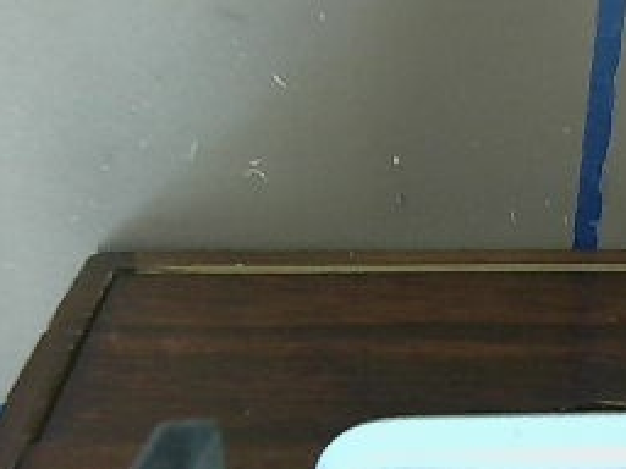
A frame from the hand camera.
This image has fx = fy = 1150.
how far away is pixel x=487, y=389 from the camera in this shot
35 centimeters
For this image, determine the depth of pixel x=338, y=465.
27 centimeters
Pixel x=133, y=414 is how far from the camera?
35 centimeters
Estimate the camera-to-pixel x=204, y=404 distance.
35 centimeters
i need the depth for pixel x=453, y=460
27 centimeters
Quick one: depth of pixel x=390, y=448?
27 centimeters
